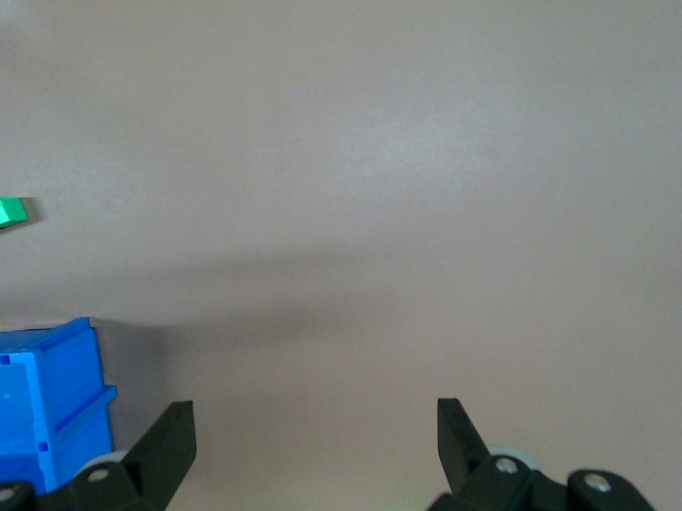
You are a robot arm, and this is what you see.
<question>Please tell me the depth of the spot at (295,284) as seen from the camera. Roughly is fine.</question>
<answer>about 0.62 meters</answer>
<question>Camera distance of the green cube near (14,210)? Roughly is fine.</question>
<answer>about 0.60 meters</answer>
<question>Looking at this photo, what's the depth of the spot at (607,382)? Roughly is fine.</question>
<answer>about 0.63 meters</answer>
<question>For the log: distance between the green cube near (14,210) and the spot at (125,126)? Roughly is fine.</question>
<answer>about 0.20 meters</answer>
<question>What depth would a depth sensor at the camera report for the spot at (391,305)? Roughly is fine.</question>
<answer>about 0.62 meters</answer>
